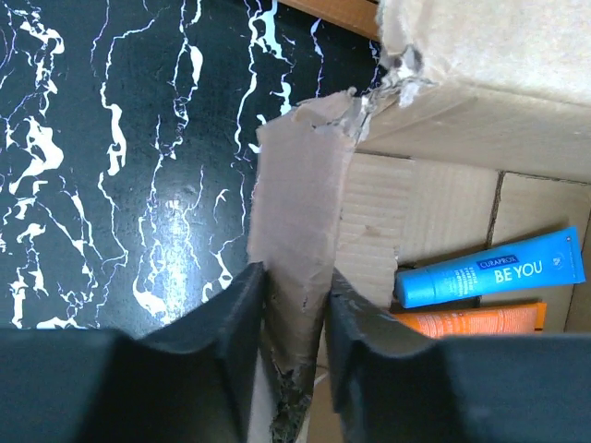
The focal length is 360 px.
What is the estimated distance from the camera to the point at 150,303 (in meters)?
0.288

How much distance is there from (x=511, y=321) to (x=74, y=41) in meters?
0.394

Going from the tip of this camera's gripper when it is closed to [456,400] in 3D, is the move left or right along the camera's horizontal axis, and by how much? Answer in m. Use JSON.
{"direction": "right", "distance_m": 0.016}

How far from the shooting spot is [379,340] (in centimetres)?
7.3

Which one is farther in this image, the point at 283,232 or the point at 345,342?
the point at 283,232

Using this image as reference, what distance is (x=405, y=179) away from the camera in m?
0.292

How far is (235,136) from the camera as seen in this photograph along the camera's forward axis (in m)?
0.277

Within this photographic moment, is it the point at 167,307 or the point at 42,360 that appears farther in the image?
the point at 167,307

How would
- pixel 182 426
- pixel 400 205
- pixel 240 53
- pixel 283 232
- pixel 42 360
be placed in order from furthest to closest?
1. pixel 400 205
2. pixel 240 53
3. pixel 283 232
4. pixel 182 426
5. pixel 42 360

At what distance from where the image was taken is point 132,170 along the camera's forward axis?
27.3 cm

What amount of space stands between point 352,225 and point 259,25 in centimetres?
16.8

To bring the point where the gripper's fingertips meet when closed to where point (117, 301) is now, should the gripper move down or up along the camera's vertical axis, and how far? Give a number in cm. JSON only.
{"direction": "down", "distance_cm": 4.2}

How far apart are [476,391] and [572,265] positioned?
32.2cm

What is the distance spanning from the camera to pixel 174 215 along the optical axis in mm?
281

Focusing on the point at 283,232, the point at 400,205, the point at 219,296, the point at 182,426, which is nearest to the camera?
the point at 182,426

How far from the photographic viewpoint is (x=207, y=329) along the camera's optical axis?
0.080m

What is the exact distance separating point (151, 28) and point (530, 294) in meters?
0.366

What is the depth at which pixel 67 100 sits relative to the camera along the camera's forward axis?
26.2 centimetres

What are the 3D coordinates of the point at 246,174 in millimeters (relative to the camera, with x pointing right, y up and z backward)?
(-40, 39, -282)

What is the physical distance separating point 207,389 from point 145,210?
25.1 centimetres

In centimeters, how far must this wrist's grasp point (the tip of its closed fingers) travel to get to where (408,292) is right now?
15.5

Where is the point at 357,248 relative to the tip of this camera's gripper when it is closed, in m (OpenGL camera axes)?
(0.052, 0.000, -0.146)

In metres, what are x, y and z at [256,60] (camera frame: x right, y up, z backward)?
(-0.031, 0.124, -0.271)

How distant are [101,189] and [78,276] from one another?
0.233ft

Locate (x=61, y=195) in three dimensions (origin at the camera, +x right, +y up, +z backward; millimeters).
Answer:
(-179, 23, -271)

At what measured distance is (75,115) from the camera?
26.4 centimetres

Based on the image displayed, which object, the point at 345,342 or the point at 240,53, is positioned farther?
the point at 240,53
